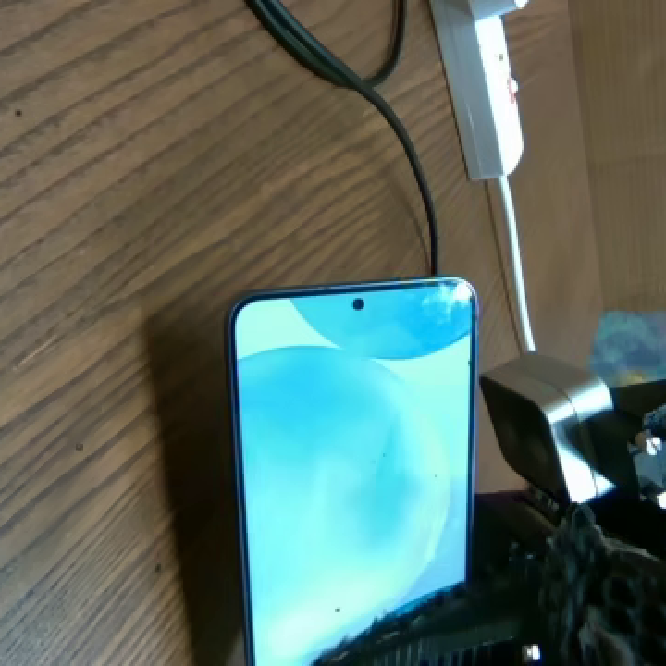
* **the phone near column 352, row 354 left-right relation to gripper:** right
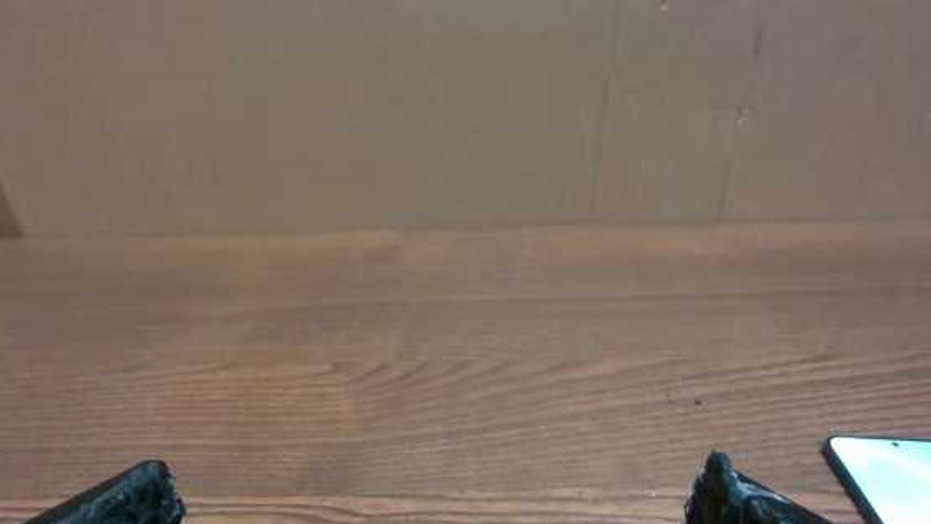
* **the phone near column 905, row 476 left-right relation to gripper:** right
